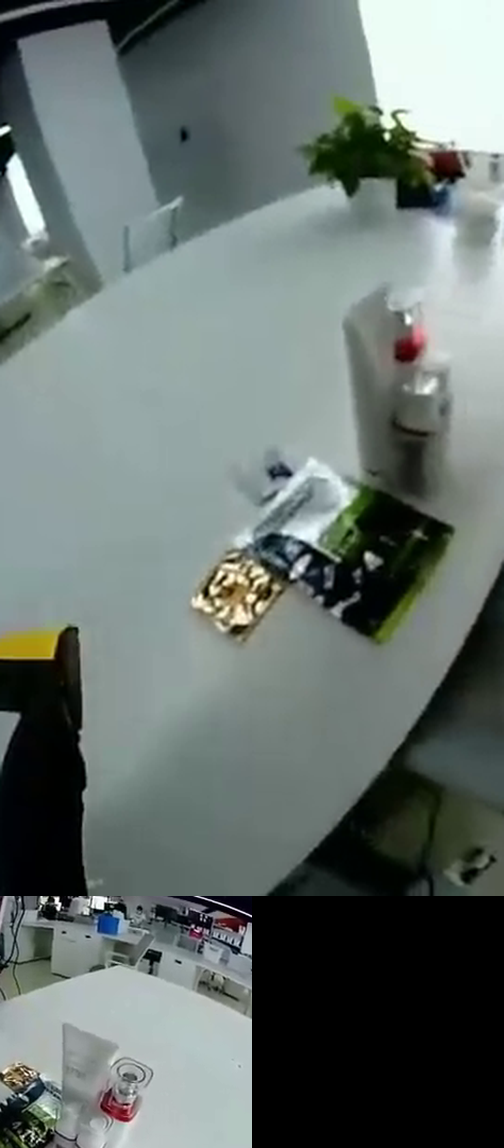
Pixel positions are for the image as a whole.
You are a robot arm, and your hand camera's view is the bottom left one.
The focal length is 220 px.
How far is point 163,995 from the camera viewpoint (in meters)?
0.963

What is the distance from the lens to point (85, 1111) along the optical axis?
0.204 metres

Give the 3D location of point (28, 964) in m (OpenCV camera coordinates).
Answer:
(-1.572, -1.011, 3.415)

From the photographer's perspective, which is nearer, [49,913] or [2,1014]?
[2,1014]

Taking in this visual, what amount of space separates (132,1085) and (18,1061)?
301 mm

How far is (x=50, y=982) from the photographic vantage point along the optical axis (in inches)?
110.03

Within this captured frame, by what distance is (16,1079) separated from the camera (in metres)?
0.360

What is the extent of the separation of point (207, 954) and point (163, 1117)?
9.285 ft

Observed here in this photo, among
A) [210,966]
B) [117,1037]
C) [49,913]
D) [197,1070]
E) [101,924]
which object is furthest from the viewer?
[49,913]

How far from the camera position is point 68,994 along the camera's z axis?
2.482 feet

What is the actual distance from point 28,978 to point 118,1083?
118.25 inches

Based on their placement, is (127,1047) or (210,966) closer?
(127,1047)

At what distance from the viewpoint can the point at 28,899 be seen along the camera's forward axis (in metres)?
4.418

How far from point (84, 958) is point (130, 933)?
0.890 metres

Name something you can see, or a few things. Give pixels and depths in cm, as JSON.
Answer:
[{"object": "white table", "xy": [247, 1123], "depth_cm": 39.8}, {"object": "red-collared jar", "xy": [124, 1091], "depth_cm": 20.3}, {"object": "white tube", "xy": [86, 1070], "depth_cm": 21.3}]

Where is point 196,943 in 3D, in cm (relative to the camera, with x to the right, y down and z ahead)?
(132.7, -144.8, 380.2)

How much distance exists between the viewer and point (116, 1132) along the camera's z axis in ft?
0.686

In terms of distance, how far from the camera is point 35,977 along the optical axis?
2.904m
